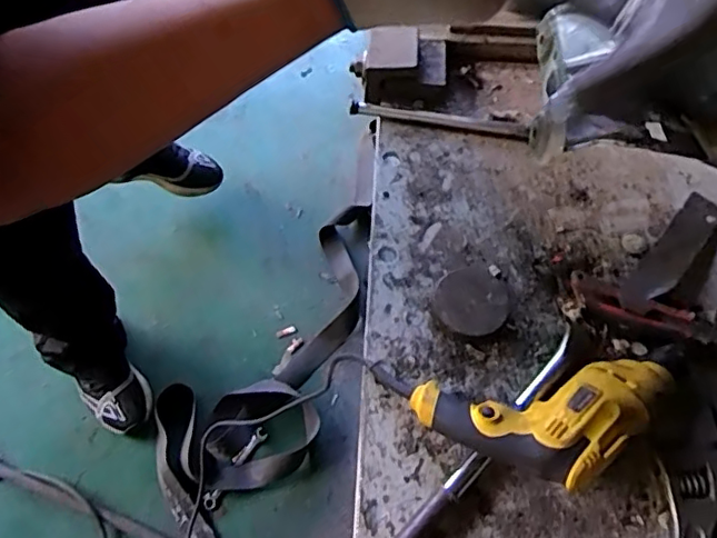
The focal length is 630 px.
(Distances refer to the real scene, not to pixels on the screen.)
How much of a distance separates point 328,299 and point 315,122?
48.7 cm

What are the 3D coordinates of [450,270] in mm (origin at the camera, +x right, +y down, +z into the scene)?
(107, 2, 743)

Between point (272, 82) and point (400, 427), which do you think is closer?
point (400, 427)

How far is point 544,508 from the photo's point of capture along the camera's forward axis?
61.9 centimetres

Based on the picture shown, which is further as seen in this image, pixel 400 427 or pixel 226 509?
pixel 226 509

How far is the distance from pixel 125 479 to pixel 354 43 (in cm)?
115.8

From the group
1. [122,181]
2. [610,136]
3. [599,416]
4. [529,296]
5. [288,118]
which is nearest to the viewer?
[610,136]

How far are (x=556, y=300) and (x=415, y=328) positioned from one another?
0.164 m

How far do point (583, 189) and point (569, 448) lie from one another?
1.204ft

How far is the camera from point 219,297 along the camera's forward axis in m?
1.298

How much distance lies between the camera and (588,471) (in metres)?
0.564

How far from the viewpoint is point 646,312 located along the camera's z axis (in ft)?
2.317

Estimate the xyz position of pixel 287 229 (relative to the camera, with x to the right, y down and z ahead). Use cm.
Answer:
(-15.8, -8.8, 139.0)

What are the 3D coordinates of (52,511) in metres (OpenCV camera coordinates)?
(-0.537, 0.427, 1.076)

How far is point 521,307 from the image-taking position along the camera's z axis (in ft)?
2.377

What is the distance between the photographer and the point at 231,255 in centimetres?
135.0

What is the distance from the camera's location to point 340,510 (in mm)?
1095

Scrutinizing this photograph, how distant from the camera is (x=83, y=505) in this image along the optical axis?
42.64 inches

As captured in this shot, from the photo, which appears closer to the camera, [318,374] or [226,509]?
[226,509]

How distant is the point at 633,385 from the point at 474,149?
36.1 cm

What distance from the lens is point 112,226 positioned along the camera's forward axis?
1313mm

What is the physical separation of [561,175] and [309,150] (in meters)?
0.802

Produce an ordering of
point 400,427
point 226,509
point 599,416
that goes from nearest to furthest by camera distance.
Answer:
point 599,416
point 400,427
point 226,509
